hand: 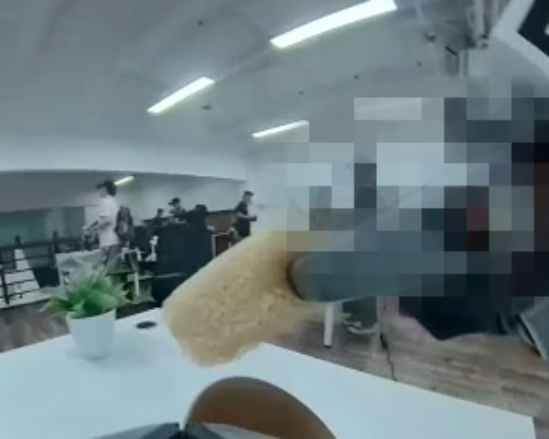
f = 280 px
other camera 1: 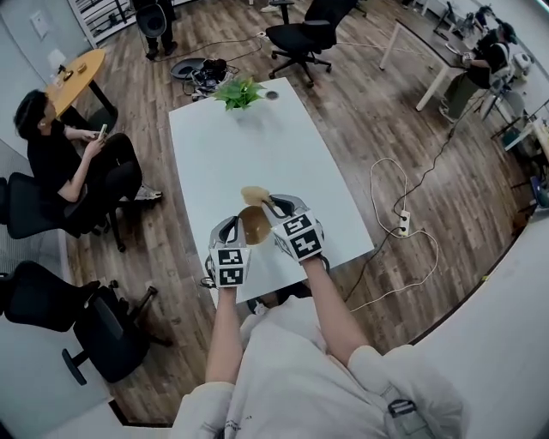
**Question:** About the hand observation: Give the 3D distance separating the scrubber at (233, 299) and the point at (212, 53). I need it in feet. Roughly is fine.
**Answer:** 14 feet.

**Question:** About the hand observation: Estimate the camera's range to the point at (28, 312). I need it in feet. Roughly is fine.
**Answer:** 8 feet.

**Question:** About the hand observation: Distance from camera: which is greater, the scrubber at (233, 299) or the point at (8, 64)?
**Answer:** The point at (8, 64).

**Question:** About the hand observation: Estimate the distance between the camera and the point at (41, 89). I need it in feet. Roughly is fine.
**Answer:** 10 feet.

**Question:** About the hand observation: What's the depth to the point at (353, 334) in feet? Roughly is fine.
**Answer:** 8 feet.

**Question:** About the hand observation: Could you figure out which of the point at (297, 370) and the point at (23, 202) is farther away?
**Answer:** The point at (23, 202).

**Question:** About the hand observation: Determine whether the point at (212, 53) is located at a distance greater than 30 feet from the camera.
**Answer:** Nope.

